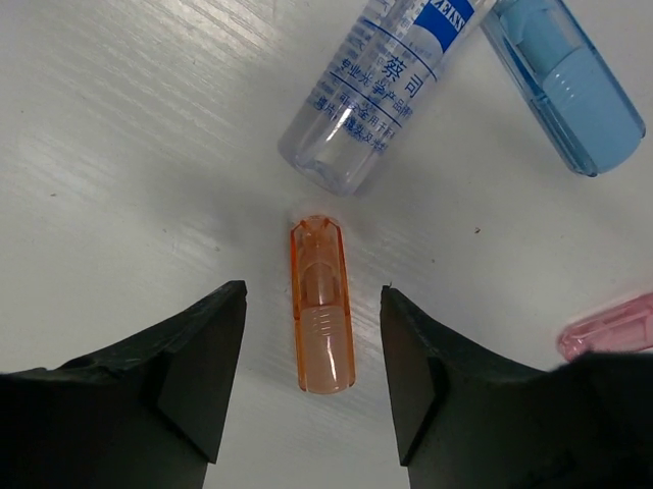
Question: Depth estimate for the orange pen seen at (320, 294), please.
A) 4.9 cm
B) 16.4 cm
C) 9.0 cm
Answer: B

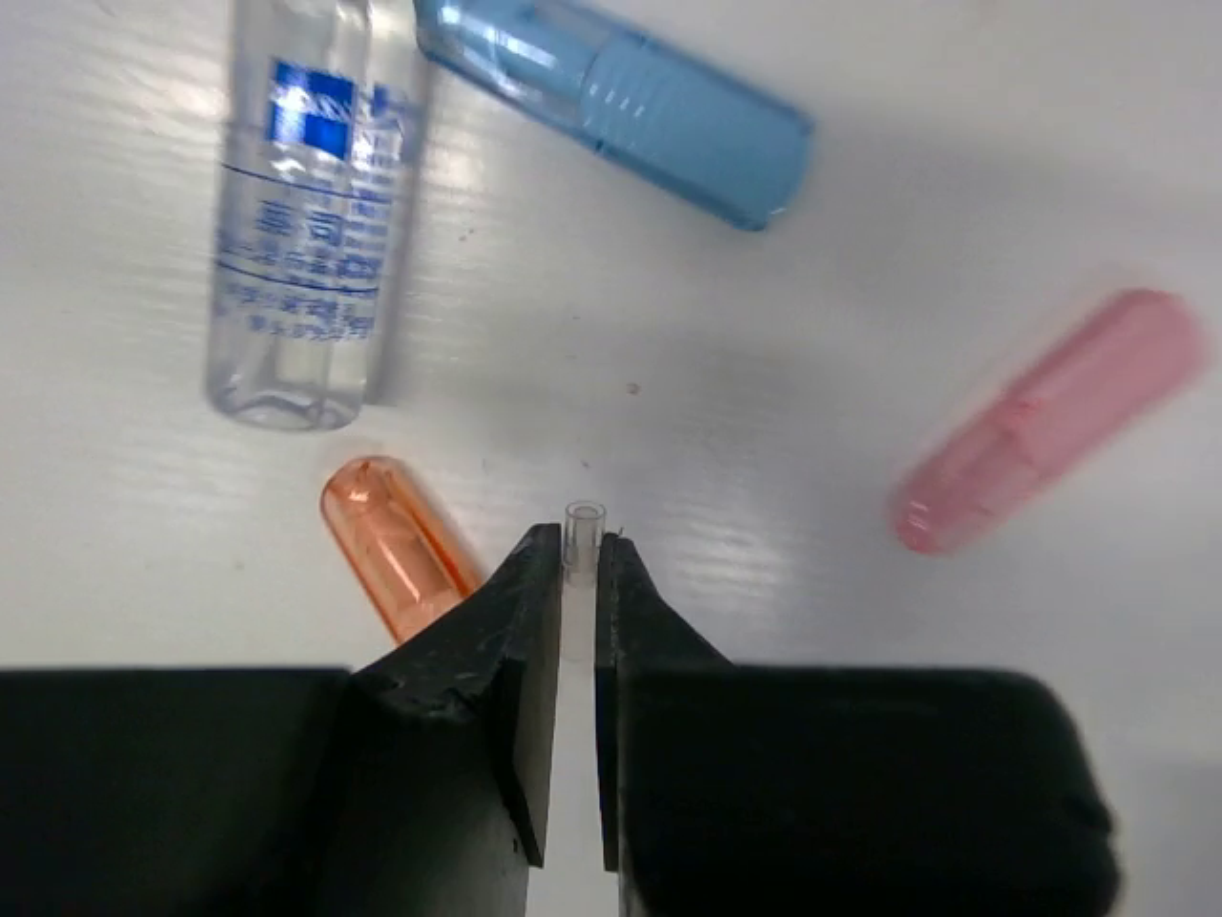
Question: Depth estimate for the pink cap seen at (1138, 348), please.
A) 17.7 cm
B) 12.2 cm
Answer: A

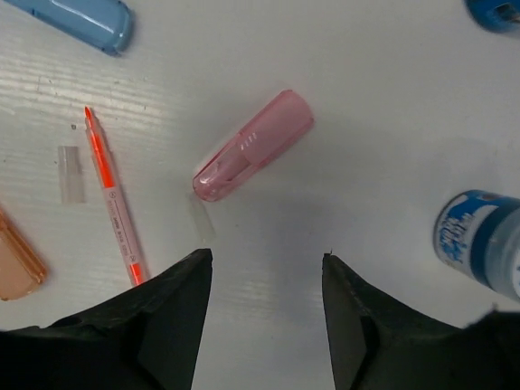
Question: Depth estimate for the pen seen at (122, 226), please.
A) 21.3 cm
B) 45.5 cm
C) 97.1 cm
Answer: A

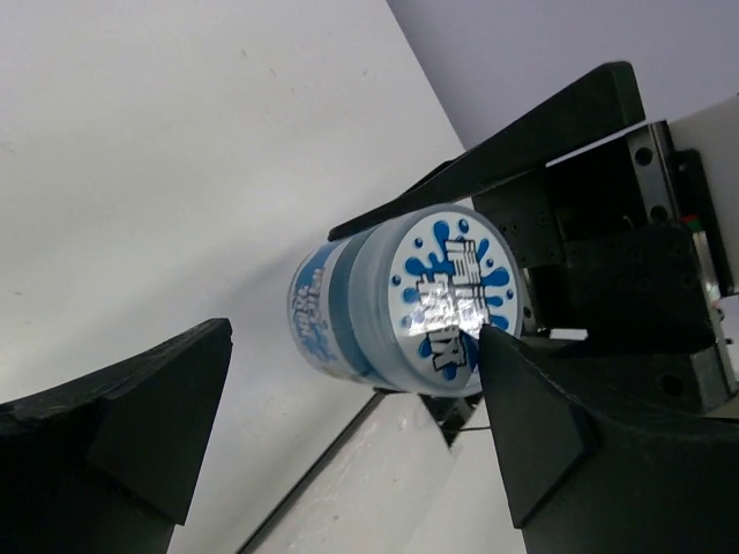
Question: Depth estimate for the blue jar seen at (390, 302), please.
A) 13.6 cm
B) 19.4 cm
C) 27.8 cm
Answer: A

